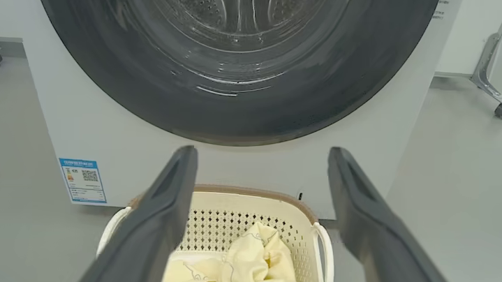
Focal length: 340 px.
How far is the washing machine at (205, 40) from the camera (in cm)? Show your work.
Actual size ≈ 57.7 cm
Endpoints: (23, 40), (445, 40)
Size in the image = 445 − 23 = 422 px
Distance from the camera = focal length × actual size ÷ size in the image = 340 × 57.7 ÷ 422 = 46.5 cm
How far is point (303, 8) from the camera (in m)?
0.47
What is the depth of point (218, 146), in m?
0.56
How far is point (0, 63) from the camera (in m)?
1.16
